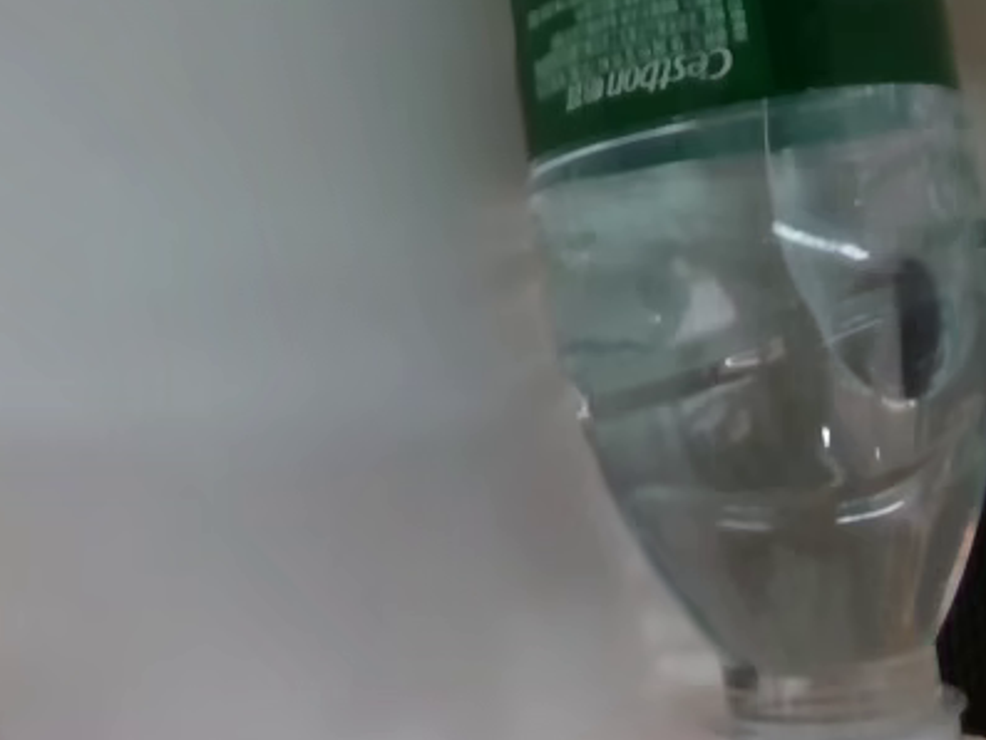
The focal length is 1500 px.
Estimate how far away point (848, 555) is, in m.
0.180
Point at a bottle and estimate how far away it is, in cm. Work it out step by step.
Location: (763, 237)
Edge pixels: (533, 201), (965, 130)
Span in the image = √((965 − 533)² + (201 − 130)²) = 438 px
Real span ≈ 5.6 cm
Distance = focal length × real span / span in the image = 1500 × 5.6 / 438 = 19.2 cm
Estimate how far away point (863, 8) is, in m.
0.187
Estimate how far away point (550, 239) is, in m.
0.202
